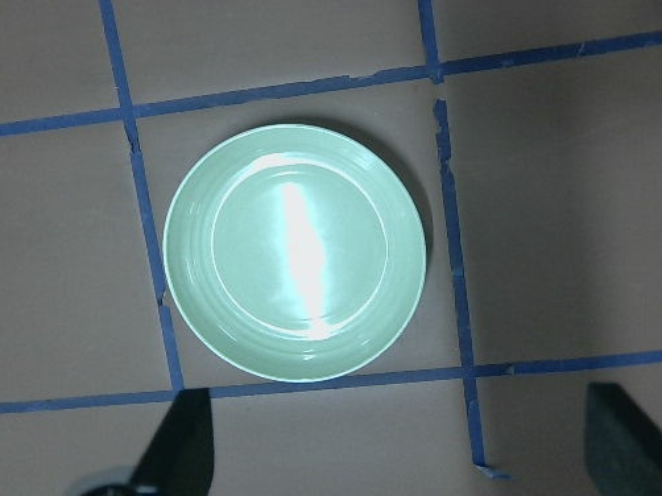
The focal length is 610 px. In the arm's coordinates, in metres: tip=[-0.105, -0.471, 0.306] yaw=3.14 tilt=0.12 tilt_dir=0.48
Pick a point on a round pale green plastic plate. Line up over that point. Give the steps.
Round pale green plastic plate: pixel (294, 239)
Spot straight below the gripper: (404, 193)
Error right in the picture ≈ -0.086 m
Error up in the picture ≈ -0.038 m
Picture right, in the arm's axes = (cos(yaw), sin(yaw)) = (cos(3.14), sin(3.14)) = (-1.000, 0.002)
Picture up, in the arm's axes = (-sin(yaw), cos(yaw)) = (-0.002, -1.000)
Move = error right × picture right + error up × picture up = -0.086 × (-1.000, 0.002) + (-0.038) × (-0.002, -1.000) = (0.086, 0.038) m
Goal = tip + move = (-0.105, -0.471) + (0.086, 0.038) = (-0.019, -0.433) m
Length of the move = √(0.086² + 0.038²) = 0.094 m
Lined up to begin with (within 0.02 m)? 0.094 ≥ 0.02, so no
